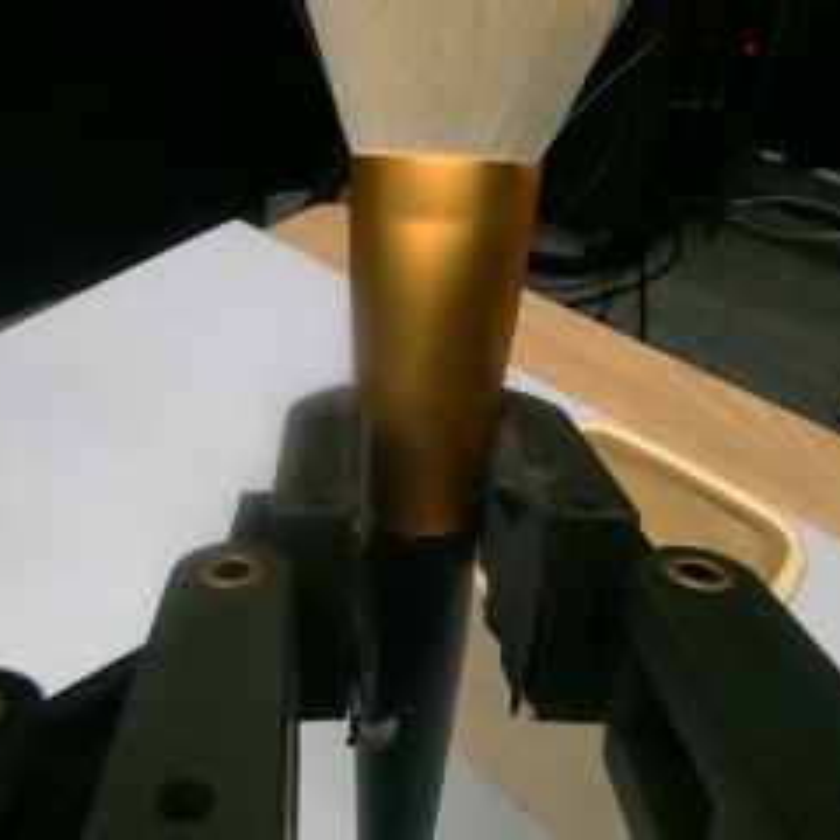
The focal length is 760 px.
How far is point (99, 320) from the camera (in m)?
0.489
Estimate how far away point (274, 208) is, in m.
1.591
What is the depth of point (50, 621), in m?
0.327
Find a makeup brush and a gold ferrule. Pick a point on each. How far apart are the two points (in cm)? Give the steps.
Makeup brush: at (456, 75), depth ≈ 6.6 cm
Gold ferrule: at (442, 208), depth ≈ 7.1 cm
Difference in the image plane ≈ 1.0 cm
Depth difference = 7.1 - 6.6 = 0.5 cm
Total distance = sqrt(difference in the image plane^2 + depth difference^2) = sqrt(1.0^2 + 0.5^2) = 1.1 cm
